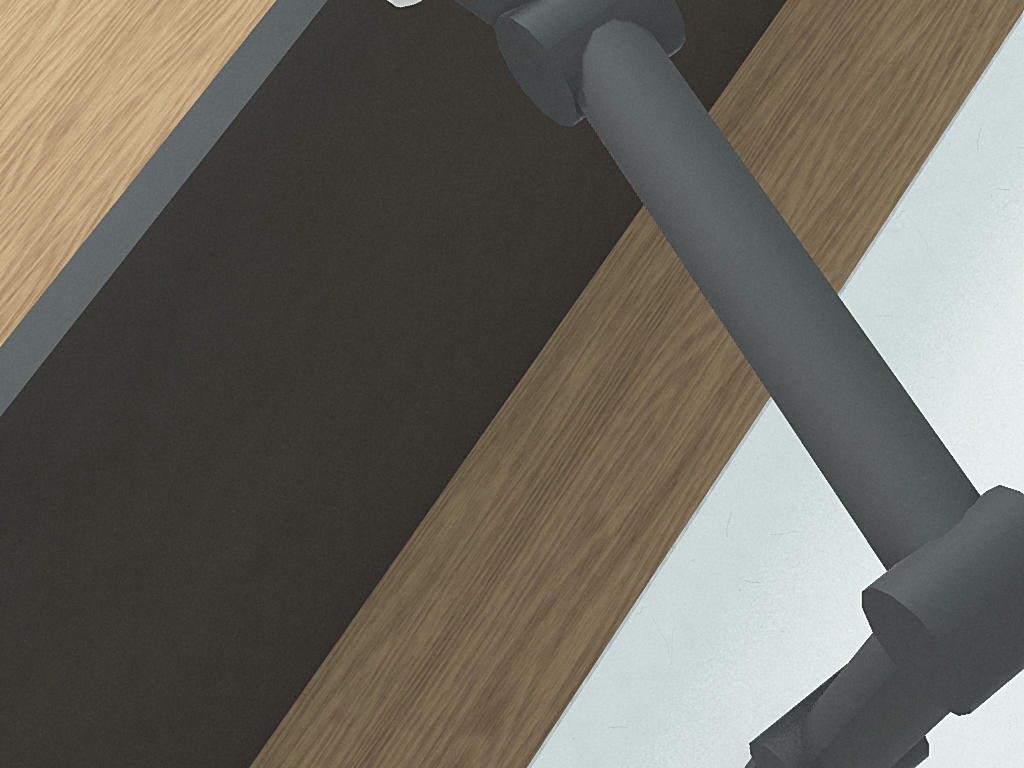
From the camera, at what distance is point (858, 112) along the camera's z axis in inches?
81.21

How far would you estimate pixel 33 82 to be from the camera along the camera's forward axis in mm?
2066

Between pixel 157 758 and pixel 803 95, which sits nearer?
pixel 157 758

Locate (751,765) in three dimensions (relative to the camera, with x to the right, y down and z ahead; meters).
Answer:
(0.113, 0.181, 1.150)

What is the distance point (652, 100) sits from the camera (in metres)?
0.929

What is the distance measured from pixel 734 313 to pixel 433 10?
451 millimetres

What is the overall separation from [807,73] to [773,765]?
113.4 centimetres

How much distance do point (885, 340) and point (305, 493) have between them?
1.476ft

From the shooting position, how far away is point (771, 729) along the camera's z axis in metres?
1.038

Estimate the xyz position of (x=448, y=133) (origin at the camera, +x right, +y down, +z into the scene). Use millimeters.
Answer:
(-37, -146, 1418)

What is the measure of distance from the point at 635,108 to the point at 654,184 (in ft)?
0.113

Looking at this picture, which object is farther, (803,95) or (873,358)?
(803,95)

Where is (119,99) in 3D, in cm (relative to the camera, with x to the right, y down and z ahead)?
(-33.3, -24.1, 206.1)

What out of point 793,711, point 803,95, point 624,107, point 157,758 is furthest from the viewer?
point 803,95

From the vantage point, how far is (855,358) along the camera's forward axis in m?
0.844

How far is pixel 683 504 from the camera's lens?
1.927 m

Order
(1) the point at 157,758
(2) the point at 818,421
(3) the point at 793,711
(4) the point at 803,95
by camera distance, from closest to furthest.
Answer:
(2) the point at 818,421 → (3) the point at 793,711 → (1) the point at 157,758 → (4) the point at 803,95

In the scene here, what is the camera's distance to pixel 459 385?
5.855 feet

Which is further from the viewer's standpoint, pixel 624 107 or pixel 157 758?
pixel 157 758

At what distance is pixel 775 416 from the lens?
125.4cm

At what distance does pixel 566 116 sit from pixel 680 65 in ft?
2.979

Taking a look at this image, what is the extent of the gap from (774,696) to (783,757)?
177mm

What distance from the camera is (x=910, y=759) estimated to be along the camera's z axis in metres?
1.033
